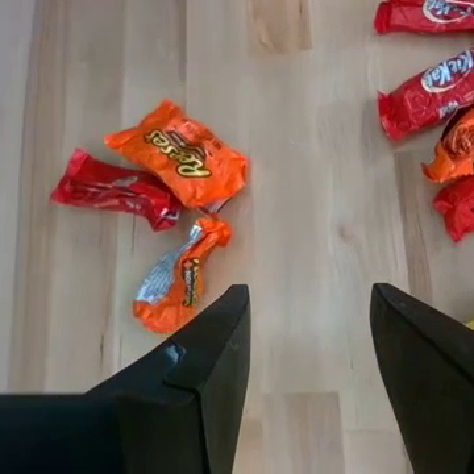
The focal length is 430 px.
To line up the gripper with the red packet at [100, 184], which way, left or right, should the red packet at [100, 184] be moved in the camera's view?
right
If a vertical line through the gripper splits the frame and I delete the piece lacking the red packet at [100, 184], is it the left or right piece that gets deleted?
right
